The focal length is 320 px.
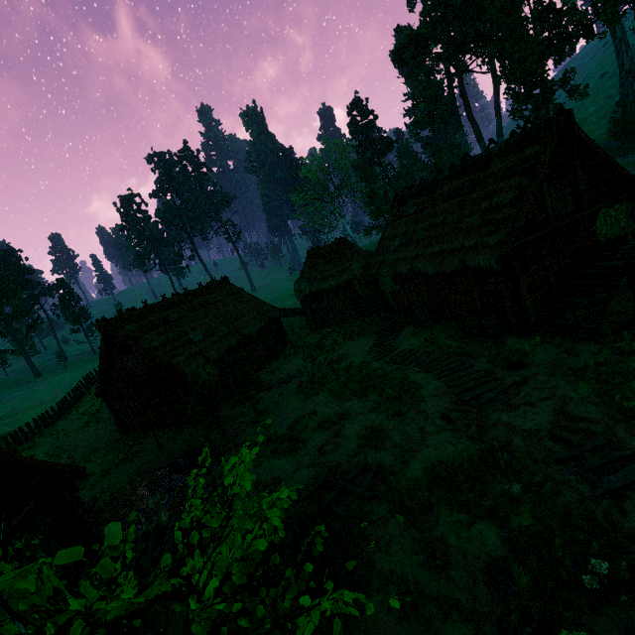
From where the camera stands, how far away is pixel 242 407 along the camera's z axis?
63.1ft

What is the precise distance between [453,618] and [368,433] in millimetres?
5539

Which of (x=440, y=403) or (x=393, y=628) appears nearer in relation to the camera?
(x=393, y=628)

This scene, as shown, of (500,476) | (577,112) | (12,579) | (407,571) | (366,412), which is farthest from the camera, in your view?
(577,112)

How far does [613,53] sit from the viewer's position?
73.6 metres

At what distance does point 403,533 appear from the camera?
6.68 metres

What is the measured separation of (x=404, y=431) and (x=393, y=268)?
12458 mm

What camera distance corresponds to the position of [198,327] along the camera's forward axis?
22.7 metres

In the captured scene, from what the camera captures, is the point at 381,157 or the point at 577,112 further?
the point at 577,112

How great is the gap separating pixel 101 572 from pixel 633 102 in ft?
199

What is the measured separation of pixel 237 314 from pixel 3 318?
52270 millimetres

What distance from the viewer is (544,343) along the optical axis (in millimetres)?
11984

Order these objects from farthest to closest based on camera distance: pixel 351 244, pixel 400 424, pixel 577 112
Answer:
pixel 577 112 > pixel 351 244 > pixel 400 424

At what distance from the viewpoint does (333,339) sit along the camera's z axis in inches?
927

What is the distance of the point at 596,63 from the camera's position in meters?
77.4

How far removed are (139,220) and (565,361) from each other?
74.9 meters

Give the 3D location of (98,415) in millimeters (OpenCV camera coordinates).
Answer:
(-18852, 8422, 27359)

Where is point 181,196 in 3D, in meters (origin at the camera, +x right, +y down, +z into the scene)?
(-30.05, -26.55, 69.94)

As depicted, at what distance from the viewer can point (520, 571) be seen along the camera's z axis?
494cm

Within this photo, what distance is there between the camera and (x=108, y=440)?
22.6m

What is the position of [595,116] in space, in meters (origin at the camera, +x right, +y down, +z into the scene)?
(51.99, -37.53, 59.31)

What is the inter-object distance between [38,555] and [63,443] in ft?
74.4
